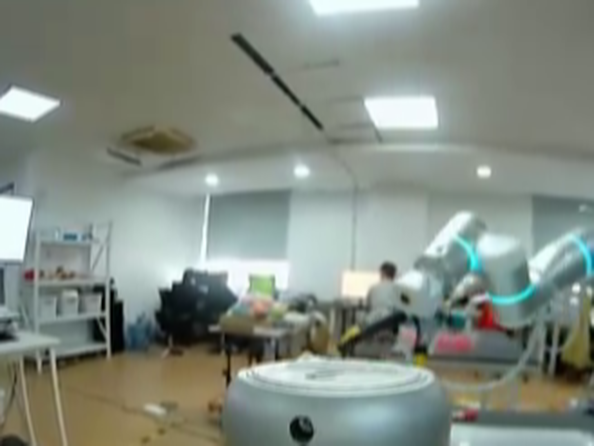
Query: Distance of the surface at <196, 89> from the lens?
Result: approx. 3.11 m
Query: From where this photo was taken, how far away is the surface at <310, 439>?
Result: approx. 0.06 m
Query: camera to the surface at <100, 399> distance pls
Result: approx. 2.72 m
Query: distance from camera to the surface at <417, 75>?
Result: approx. 2.71 m
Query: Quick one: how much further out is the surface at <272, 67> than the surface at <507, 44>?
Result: approx. 0.73 m
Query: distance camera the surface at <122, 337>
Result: approx. 4.78 m
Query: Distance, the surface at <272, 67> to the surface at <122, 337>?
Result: approx. 4.01 m
